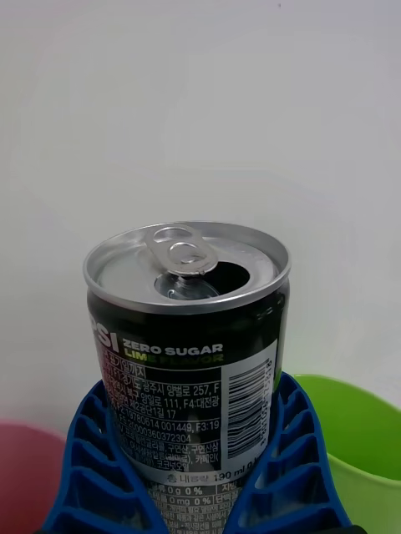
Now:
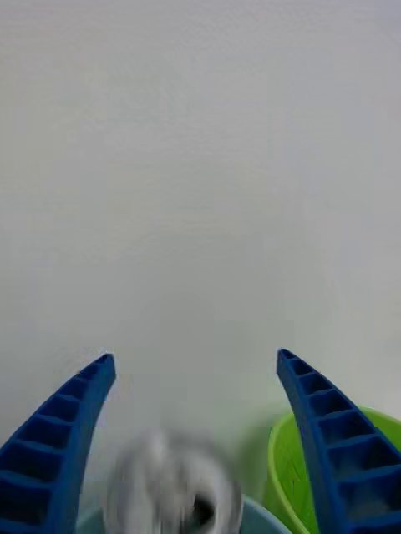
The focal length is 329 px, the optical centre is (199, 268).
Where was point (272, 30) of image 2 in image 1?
[304, 110]
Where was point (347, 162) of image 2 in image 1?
[347, 197]
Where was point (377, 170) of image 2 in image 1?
[369, 206]
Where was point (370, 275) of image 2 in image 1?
[360, 284]
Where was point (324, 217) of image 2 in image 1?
[328, 232]
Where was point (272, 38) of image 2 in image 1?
[304, 114]
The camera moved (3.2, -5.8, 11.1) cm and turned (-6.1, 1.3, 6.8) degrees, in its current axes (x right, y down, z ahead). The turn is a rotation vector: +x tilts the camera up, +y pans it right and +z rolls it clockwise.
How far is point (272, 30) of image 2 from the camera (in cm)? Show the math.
Same point in image 1: (304, 110)
Lens distortion: small
With the camera's turn undone = (304, 110) rotated by (6.1, -1.3, -6.8) degrees = (279, 54)
Shift in y = 54 - 30 = 24 px
Pixels from centre = 54 - 268 = -214 px
Depth = (focal length * move down - pixels from centre * move ahead) / shift = (329 * (-5.8) - (-214) * 11.1) / 24 = (-1908.2 - (-2375.4)) / 24 = 467.2 / 24 = 19.5 cm
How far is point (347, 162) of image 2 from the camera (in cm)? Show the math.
Same point in image 1: (347, 197)
Lens distortion: small
With the camera's turn undone = (347, 197) rotated by (6.1, -1.3, -6.8) degrees = (331, 143)
Shift in y = 143 - 162 = -19 px
Pixels from centre = 143 - 268 = -125 px
Depth = (focal length * move down - pixels from centre * move ahead) / shift = (329 * (-5.8) - (-125) * 11.1) / (-19) = (-1908.2 - (-1387.5)) / (-19) = -520.7 / (-19) = 27.4 cm
